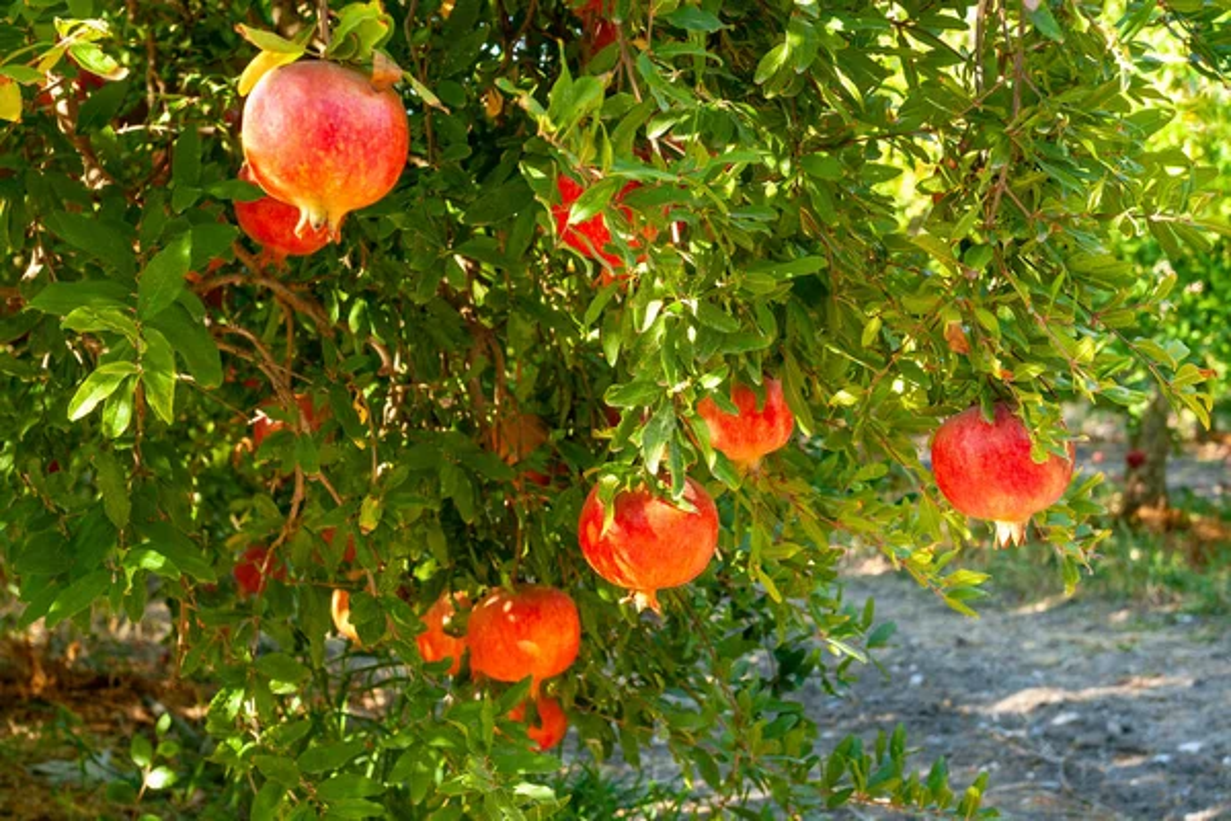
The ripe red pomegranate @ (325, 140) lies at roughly 4 feet from the camera.
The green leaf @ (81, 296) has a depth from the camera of 4 feet.
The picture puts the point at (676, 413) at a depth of 4 feet.
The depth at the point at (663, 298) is 4 feet.
